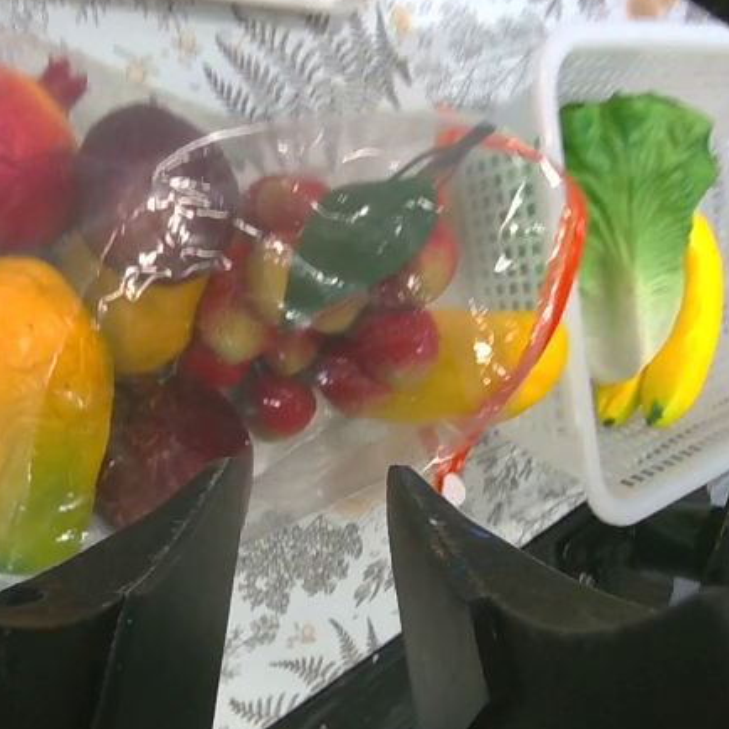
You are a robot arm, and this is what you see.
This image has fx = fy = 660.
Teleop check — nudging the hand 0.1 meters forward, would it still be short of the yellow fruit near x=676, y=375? yes
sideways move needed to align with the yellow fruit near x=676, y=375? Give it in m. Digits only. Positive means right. +0.237
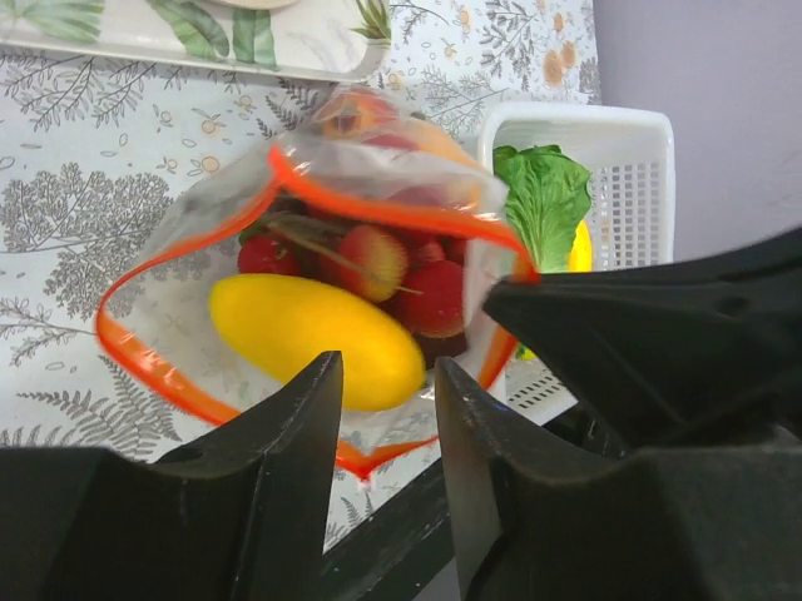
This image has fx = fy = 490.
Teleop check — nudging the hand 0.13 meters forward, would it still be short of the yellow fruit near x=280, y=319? no
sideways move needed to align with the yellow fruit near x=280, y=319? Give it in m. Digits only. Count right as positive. -0.051
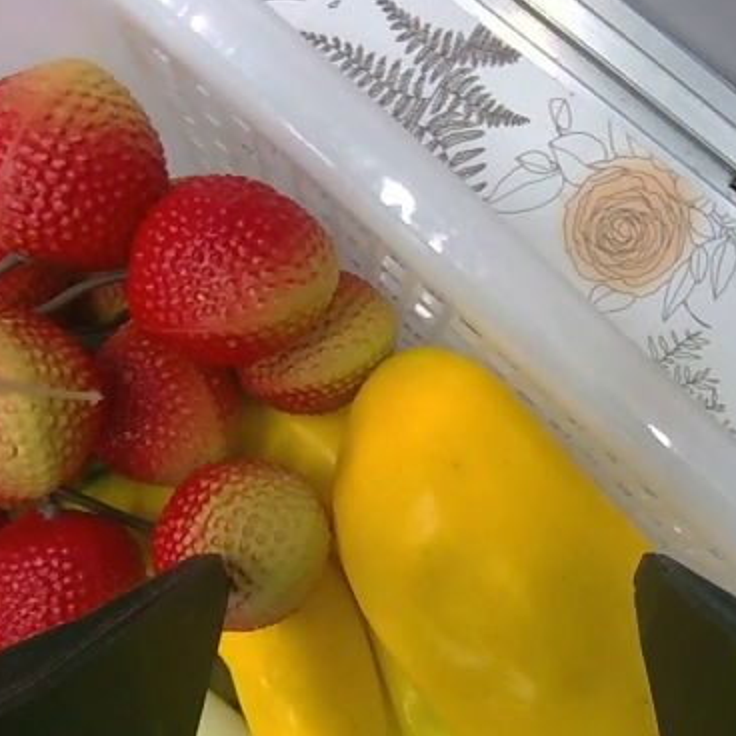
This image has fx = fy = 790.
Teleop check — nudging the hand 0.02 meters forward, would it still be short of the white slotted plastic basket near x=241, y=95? yes
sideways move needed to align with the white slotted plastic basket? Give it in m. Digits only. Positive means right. -0.034
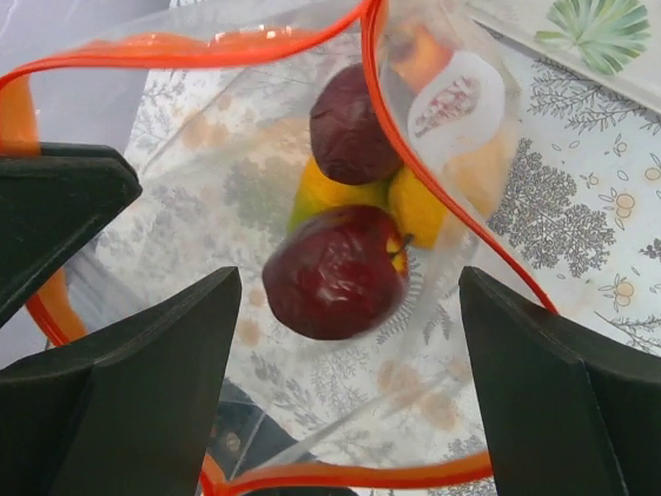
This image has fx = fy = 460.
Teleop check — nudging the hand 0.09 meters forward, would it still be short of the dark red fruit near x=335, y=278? no
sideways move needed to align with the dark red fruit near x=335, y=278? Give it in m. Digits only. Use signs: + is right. -0.007
